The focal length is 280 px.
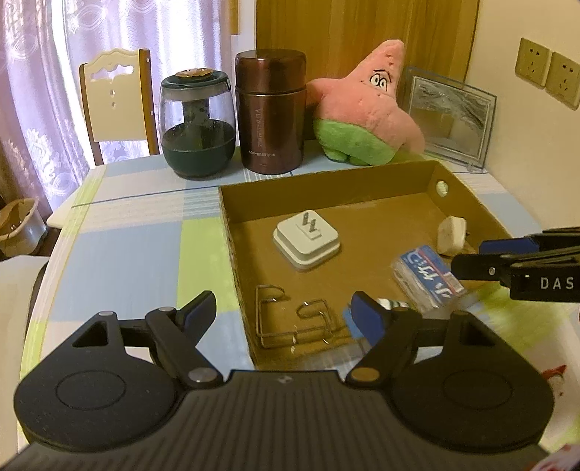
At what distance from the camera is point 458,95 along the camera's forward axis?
445 mm

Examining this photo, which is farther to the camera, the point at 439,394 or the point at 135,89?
the point at 135,89

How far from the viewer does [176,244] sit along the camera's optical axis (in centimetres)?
32.7

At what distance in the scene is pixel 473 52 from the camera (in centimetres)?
43.7

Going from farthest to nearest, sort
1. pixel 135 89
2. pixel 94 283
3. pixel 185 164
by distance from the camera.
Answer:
pixel 135 89
pixel 185 164
pixel 94 283

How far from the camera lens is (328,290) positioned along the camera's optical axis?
11.49 inches

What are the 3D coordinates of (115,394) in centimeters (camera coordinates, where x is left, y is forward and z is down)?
(3.9, 4.6, 3.7)

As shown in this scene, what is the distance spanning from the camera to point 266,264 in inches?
12.32

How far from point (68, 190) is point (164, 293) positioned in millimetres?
1520

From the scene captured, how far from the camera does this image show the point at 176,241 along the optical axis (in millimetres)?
329

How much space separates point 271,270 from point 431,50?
1.809 feet

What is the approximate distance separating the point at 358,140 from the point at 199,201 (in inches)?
10.32

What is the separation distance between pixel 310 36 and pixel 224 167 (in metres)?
0.28

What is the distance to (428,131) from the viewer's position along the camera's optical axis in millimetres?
500

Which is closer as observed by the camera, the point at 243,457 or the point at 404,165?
the point at 243,457

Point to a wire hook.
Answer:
[295, 332]

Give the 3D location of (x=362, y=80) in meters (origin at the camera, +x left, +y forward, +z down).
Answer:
(-0.124, 0.403, -0.260)

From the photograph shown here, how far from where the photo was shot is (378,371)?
6.2 centimetres
